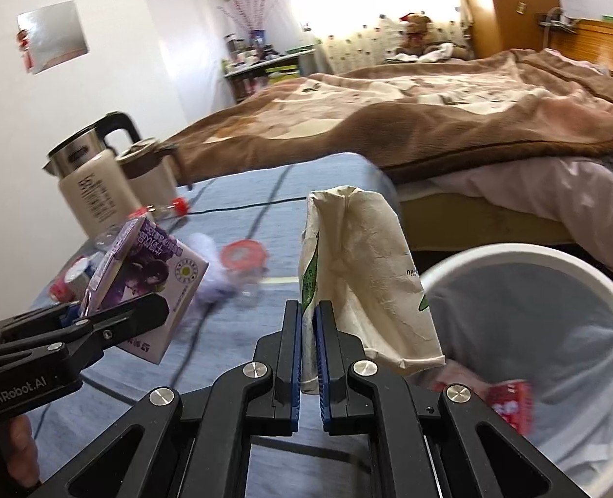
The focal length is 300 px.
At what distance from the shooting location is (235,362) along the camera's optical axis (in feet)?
0.75

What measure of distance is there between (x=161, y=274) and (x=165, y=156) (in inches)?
15.88

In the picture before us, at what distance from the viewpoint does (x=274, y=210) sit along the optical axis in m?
0.40

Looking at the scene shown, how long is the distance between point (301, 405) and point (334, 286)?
0.354 feet

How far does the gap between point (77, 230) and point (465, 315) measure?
158.6 cm

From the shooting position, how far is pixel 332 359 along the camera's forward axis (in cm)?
8.6

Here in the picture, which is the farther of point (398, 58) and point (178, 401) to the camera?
point (398, 58)

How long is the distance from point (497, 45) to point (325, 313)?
86.52 inches

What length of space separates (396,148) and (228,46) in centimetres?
256.0

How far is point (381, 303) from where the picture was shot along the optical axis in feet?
0.42

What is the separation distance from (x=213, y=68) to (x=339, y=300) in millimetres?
2654

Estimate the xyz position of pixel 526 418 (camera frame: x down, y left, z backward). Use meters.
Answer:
(0.169, -0.215, -0.199)

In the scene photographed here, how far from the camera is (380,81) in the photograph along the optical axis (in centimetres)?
128.5

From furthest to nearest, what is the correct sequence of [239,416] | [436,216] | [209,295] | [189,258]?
[436,216], [209,295], [189,258], [239,416]

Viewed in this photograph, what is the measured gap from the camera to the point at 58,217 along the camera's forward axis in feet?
3.49

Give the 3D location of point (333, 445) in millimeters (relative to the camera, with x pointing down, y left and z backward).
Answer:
(125, -17, -161)

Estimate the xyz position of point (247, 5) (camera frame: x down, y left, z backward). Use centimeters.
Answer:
(-229.9, 55.9, -210.9)

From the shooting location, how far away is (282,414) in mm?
69

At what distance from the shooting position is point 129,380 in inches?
9.05

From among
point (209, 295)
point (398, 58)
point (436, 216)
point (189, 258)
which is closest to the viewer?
point (189, 258)

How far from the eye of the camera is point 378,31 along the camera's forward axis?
207.2 centimetres

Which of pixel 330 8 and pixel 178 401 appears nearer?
pixel 178 401

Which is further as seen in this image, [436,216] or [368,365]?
[436,216]
